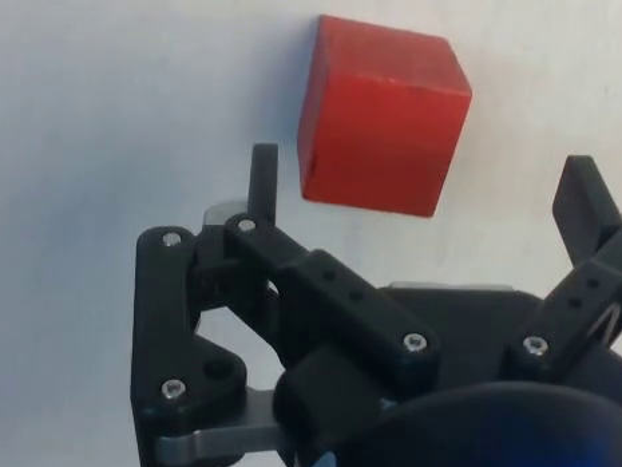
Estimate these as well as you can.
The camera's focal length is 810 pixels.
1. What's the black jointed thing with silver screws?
It's a robotic gripper.
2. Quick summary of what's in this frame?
A black robotic gripper with its fingers open is next to a red cube on a pale surface.
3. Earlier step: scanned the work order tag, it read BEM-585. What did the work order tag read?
BEM-585
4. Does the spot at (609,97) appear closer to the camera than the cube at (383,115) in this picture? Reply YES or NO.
NO
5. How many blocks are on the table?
Just one.
